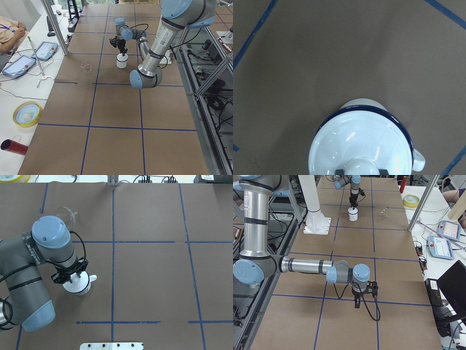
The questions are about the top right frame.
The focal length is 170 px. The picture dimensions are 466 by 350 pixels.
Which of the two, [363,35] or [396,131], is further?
[363,35]

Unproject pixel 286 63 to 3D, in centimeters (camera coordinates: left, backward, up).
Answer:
(10.8, -29.1, 4.4)

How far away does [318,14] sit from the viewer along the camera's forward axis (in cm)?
28.1

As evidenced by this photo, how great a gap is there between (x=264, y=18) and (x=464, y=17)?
327mm

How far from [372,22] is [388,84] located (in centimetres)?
10.3

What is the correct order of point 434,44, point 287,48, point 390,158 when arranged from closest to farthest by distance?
point 390,158, point 434,44, point 287,48

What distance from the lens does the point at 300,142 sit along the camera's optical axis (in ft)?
0.975

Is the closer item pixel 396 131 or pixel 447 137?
pixel 396 131

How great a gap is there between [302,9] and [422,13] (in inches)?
7.72

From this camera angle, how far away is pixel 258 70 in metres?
0.296

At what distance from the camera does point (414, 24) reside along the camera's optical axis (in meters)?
0.268

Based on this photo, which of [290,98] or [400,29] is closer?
[400,29]

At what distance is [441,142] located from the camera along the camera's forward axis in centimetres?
27.6

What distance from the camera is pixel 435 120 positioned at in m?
0.275

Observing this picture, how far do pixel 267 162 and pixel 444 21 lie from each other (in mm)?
384

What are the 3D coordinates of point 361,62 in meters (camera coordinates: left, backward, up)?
(-0.020, -0.279, 0.042)

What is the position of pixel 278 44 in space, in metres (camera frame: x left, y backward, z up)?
(0.122, -0.290, 0.075)

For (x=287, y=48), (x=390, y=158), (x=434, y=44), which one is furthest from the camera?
(x=287, y=48)

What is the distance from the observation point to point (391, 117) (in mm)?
189

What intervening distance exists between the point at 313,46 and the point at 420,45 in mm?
173

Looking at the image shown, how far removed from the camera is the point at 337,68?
28.3 centimetres

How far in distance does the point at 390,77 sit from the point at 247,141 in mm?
280

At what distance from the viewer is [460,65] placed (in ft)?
0.871
